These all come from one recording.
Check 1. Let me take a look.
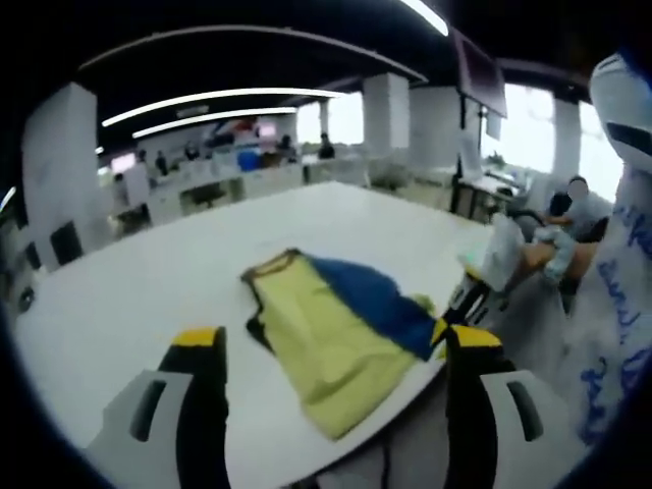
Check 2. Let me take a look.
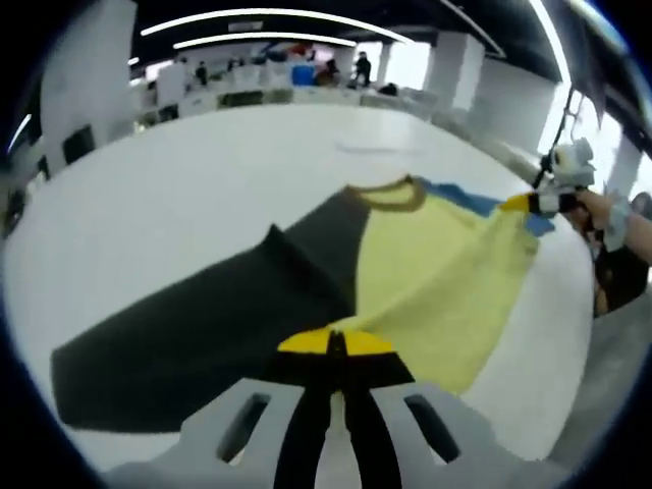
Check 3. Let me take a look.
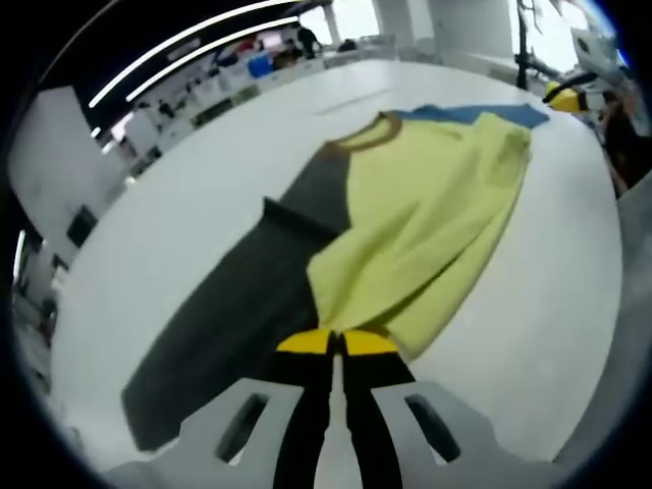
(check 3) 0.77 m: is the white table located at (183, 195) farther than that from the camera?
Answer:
no
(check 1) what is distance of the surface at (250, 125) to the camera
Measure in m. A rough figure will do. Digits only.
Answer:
5.2
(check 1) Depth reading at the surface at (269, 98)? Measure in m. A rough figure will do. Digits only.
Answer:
5.0
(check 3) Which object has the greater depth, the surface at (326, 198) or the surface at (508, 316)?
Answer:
surface at (326, 198)
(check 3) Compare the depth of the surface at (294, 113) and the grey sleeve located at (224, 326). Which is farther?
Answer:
surface at (294, 113)
